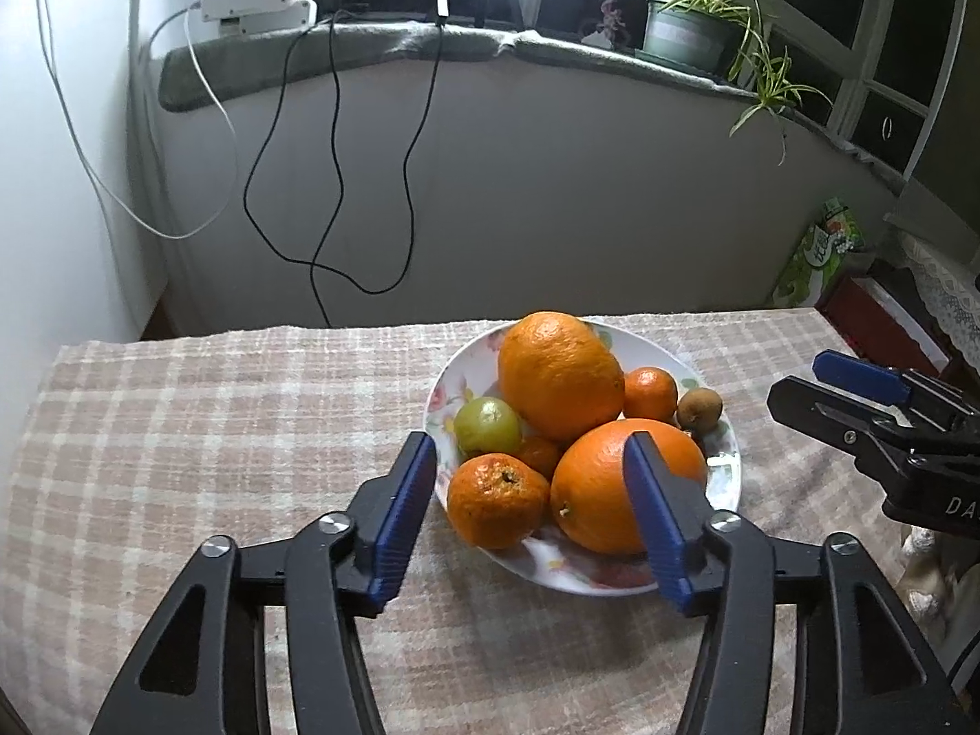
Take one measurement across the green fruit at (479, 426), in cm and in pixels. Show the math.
Physical size ~ 3.2 cm
Opposite edges: (454, 428), (520, 423)
Size in the image = sqrt((520 - 454)**2 + (428 - 423)**2) = 66 px
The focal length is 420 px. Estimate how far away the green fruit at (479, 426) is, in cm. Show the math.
Depth = focal length * physical size / size in the image = 420 * 3.2 / 66 = 20.4 cm
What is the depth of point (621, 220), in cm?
63.4
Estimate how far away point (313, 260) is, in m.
0.50
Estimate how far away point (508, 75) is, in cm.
43.7
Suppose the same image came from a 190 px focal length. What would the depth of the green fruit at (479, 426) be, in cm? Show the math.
Depth = focal length * physical size / size in the image = 190 * 3.2 / 66 = 9.2 cm
